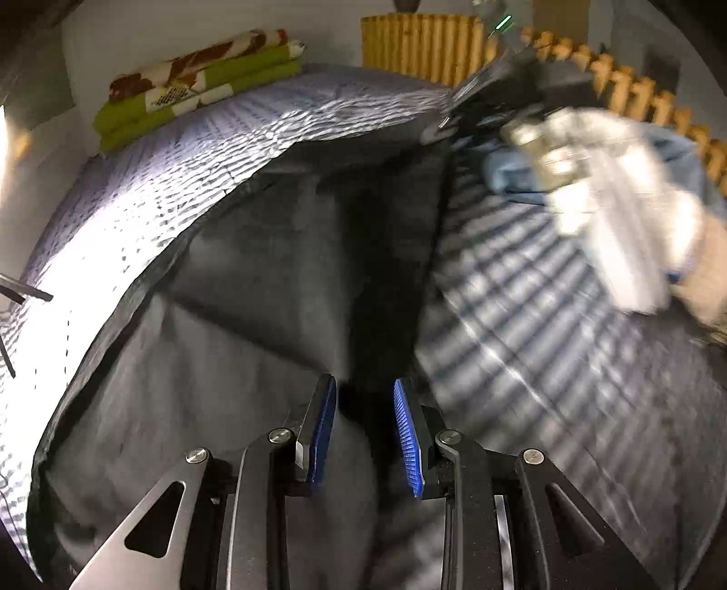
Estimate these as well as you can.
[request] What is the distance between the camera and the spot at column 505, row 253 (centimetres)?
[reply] I'd estimate 19.7 centimetres.
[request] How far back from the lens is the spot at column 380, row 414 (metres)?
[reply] Maybe 0.124 metres.
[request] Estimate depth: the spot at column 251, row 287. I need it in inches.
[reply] 6.5 inches or so.
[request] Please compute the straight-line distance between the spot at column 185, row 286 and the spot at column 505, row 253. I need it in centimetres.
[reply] They're about 23.9 centimetres apart.
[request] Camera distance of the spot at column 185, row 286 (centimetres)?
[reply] It's about 16.9 centimetres away.
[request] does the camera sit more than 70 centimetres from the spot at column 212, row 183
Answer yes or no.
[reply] No.
